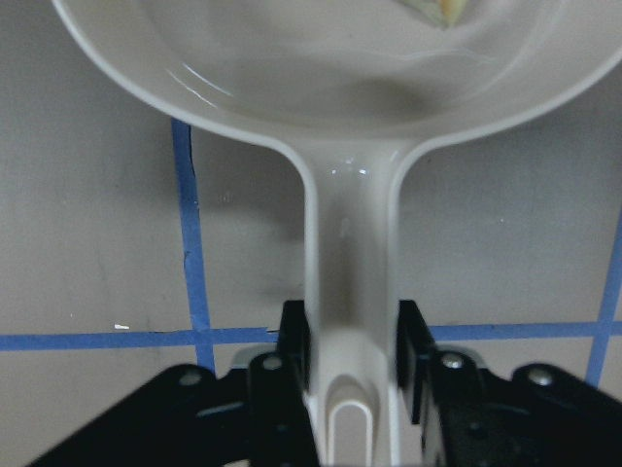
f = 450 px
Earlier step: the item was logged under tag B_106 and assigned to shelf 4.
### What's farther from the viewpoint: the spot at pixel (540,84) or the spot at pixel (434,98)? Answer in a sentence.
The spot at pixel (434,98) sits farther back.

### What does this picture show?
A glossy white object with a wide, rounded top and a narrow stem is between black gripper jaws, in front of a grey surface marked with blue lines.

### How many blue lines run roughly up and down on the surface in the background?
Two blue lines

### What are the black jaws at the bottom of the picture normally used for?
They are used to grip and hold objects.

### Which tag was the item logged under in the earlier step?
Tag B_106

